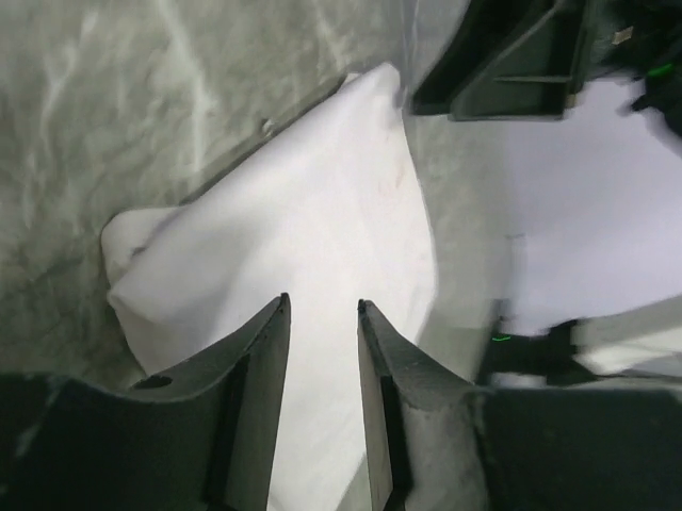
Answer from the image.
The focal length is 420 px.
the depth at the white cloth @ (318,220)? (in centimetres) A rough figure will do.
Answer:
22 cm.
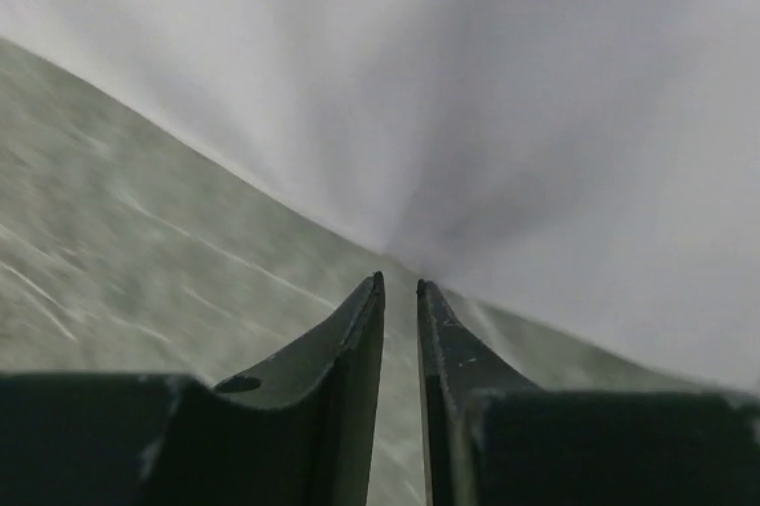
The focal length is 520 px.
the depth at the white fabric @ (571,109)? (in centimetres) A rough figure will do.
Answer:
14 cm.
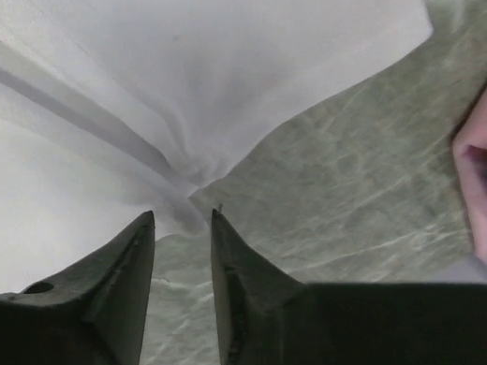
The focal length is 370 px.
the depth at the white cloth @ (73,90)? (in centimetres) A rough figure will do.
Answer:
13 cm.
